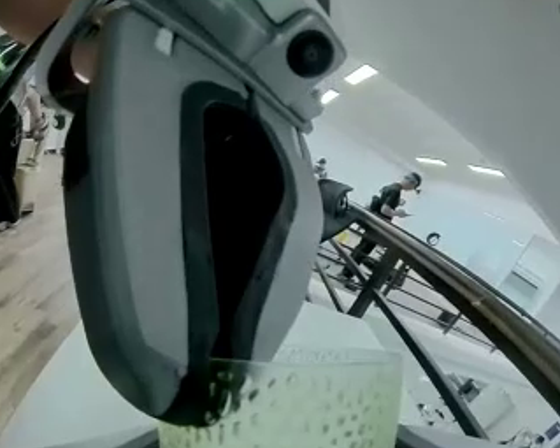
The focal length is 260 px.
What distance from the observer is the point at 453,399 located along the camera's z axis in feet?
1.453

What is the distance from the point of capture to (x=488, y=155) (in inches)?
97.21

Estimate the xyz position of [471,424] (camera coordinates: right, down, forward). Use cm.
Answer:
(41.0, 38.6, 37.3)

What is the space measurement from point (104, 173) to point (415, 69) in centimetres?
290.3

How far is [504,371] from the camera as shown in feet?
10.394

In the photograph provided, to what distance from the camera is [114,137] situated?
66 mm

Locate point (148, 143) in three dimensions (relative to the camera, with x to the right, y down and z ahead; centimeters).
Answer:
(-3.5, -2.3, 7.1)

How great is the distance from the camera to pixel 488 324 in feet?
1.487

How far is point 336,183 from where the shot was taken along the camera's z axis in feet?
4.645

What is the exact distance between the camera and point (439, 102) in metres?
2.350

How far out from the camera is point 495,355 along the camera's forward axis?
327.0 centimetres

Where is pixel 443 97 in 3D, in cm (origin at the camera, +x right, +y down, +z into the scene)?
(150.3, -127.0, 232.0)

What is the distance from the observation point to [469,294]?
533mm
